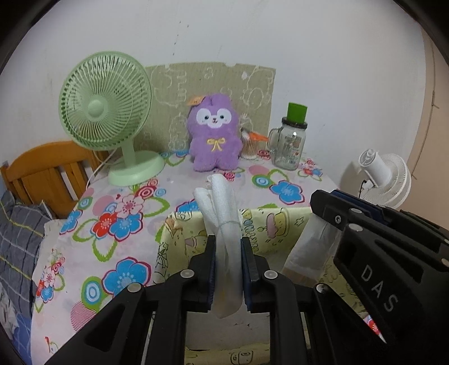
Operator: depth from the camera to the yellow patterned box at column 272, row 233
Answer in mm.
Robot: 215
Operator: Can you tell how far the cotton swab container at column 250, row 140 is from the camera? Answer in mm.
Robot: 470
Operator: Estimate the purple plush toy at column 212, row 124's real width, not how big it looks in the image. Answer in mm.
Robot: 121
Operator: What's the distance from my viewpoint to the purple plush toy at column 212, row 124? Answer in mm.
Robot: 411
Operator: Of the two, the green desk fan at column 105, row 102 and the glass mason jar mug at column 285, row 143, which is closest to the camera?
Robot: green desk fan
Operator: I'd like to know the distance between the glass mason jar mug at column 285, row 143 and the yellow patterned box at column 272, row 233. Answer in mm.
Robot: 304
